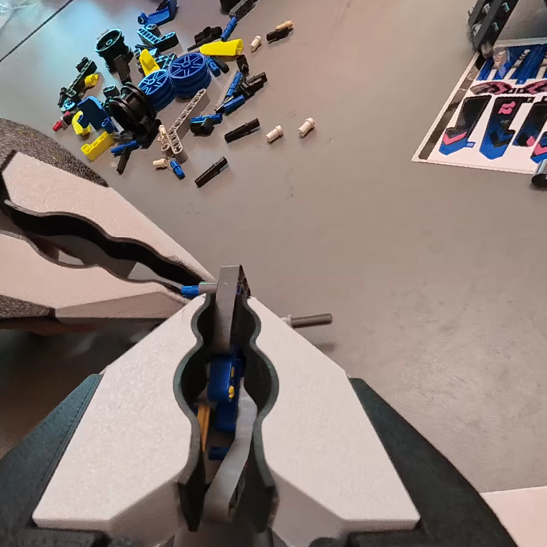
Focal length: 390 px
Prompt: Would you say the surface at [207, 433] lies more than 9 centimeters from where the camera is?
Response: Yep.

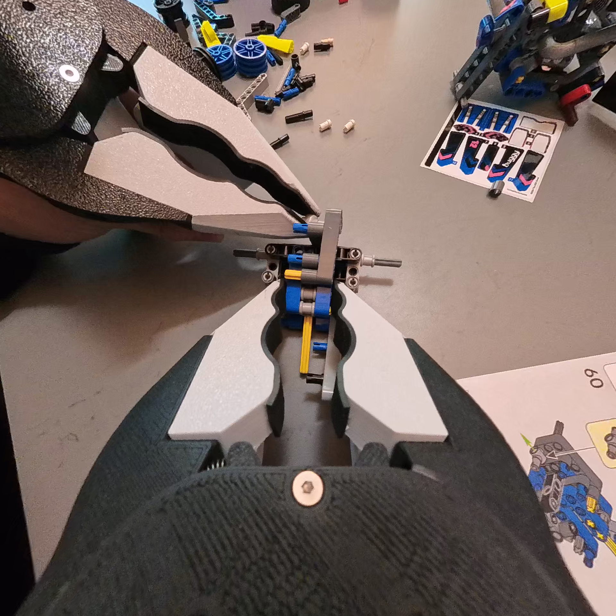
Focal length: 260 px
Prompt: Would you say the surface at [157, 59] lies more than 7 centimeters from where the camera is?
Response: Yep.

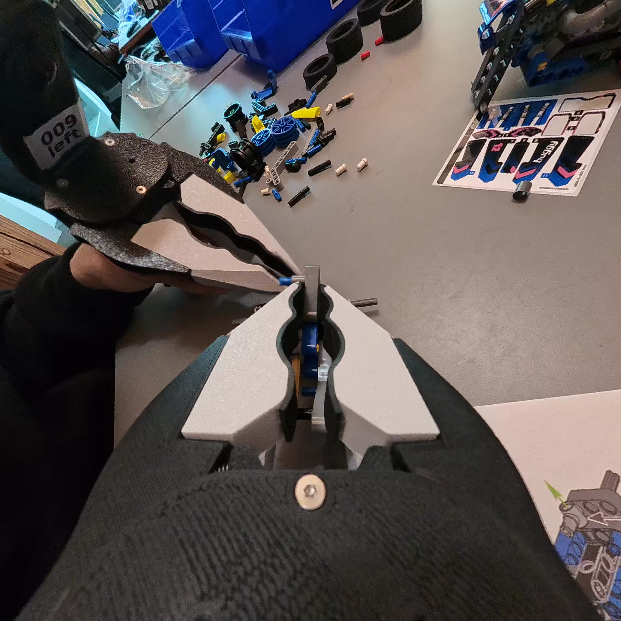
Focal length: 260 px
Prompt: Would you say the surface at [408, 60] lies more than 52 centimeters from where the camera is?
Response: Nope.

